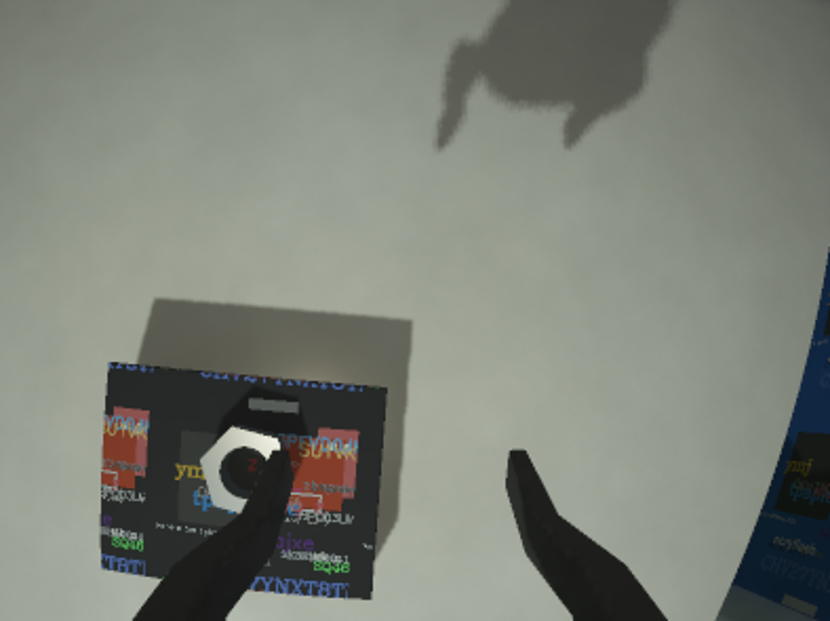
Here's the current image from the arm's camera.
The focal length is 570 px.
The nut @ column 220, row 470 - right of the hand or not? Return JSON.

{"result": false}

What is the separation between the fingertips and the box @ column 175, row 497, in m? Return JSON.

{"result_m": 0.165}

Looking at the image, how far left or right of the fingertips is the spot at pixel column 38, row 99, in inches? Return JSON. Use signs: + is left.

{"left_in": 9.8}

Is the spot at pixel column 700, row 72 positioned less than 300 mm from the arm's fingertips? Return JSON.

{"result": false}

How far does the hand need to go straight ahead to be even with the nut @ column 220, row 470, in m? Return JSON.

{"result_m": 0.085}

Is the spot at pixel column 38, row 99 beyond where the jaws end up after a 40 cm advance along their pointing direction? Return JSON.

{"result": false}

